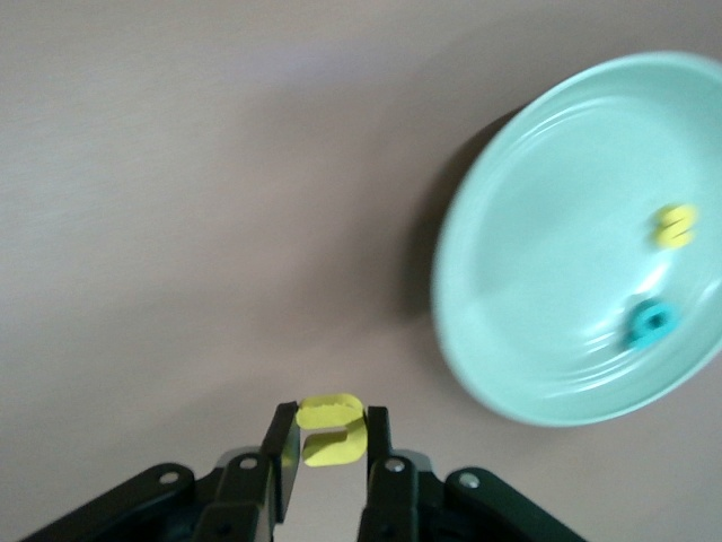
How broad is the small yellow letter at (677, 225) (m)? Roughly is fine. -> 0.02 m
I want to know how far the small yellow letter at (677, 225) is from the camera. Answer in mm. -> 243 mm
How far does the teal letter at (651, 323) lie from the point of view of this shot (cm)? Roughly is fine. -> 27 cm
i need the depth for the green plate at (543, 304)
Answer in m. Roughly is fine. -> 0.25 m
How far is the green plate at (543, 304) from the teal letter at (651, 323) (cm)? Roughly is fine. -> 8 cm
